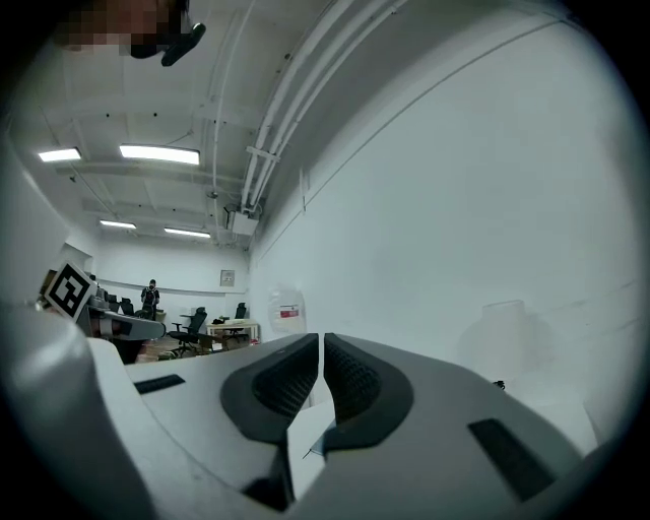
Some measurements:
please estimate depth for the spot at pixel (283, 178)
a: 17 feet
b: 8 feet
b

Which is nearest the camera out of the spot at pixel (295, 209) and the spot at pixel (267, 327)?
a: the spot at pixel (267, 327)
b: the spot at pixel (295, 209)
b

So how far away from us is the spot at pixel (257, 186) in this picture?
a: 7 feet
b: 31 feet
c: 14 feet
a

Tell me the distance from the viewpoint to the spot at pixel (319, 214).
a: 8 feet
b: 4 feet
b

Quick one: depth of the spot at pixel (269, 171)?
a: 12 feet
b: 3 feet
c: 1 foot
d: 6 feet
d

